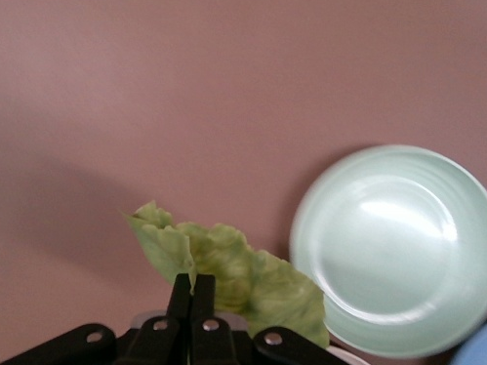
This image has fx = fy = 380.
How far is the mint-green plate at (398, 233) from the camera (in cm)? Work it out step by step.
True size: about 19.8 cm
Edge pixels: (351, 155), (454, 344)
Apparent size = sqrt((454 - 351)^2 + (344 - 155)^2) = 215 px
Depth = focal length * true size / apparent size = 380 * 19.8 / 215 = 35.0 cm
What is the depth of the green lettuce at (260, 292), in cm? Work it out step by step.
True size: about 10.4 cm
Edge pixels: (136, 212), (328, 337)
Apparent size = sqrt((328 - 136)^2 + (337 - 212)^2) = 229 px
Depth = focal length * true size / apparent size = 380 * 10.4 / 229 = 17.3 cm
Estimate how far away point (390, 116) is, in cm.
37.8
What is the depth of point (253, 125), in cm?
38.2
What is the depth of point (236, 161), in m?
0.382
